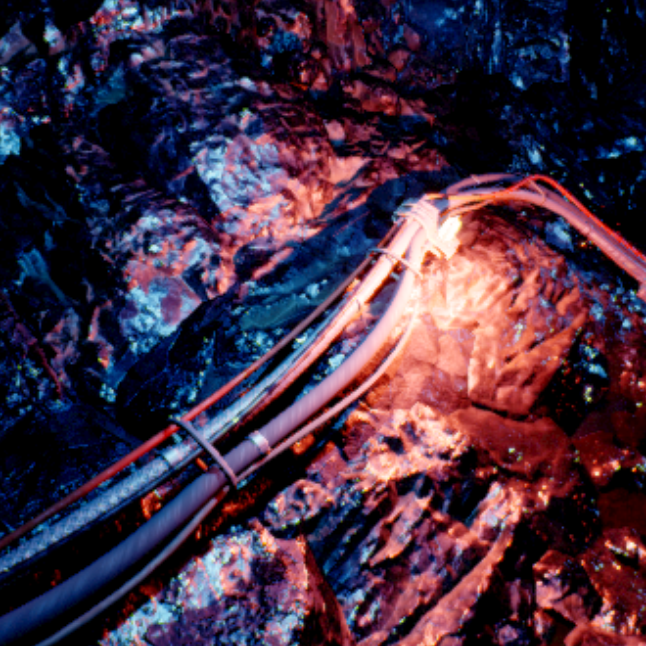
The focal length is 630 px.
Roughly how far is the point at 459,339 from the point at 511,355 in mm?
311

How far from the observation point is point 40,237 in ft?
9.02

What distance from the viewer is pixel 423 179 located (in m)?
3.90

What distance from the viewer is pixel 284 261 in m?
3.12

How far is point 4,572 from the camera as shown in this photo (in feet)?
5.77

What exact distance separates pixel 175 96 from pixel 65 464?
179 centimetres

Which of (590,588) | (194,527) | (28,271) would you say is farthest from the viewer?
(28,271)

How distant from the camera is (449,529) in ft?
8.39

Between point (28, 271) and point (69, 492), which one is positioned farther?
point (28, 271)

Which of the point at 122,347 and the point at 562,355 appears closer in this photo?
the point at 122,347

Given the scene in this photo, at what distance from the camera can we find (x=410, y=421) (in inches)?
109

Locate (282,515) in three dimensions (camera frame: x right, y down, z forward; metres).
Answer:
(-0.14, 0.65, 2.37)

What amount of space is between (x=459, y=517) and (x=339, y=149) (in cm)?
215

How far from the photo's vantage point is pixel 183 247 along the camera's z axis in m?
2.86

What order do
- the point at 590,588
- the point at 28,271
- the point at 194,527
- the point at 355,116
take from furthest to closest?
the point at 355,116
the point at 28,271
the point at 590,588
the point at 194,527

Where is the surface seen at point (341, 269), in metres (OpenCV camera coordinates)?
(0.10, -0.28, 3.13)

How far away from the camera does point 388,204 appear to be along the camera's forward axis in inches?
147

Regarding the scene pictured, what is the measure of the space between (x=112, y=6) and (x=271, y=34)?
3.64ft

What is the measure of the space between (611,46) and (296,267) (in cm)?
474

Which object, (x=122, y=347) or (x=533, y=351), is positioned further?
(x=533, y=351)

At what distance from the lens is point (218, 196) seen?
3.05 meters

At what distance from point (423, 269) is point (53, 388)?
177cm

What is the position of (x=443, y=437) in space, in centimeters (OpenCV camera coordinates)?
(52, 46, 277)
